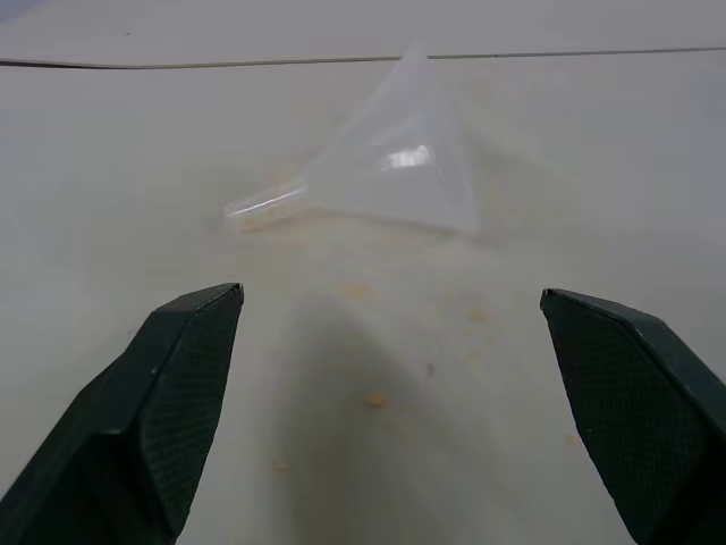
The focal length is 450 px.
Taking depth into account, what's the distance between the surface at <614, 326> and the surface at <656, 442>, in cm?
1.8 cm

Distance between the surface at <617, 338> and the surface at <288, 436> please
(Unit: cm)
7.5 cm

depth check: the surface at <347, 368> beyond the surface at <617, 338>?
yes

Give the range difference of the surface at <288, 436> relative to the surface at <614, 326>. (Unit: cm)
3.4 cm

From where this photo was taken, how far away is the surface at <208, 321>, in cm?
7.8 cm

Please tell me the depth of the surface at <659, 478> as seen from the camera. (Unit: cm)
6.4 cm

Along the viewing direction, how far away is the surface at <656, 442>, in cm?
6.5 cm

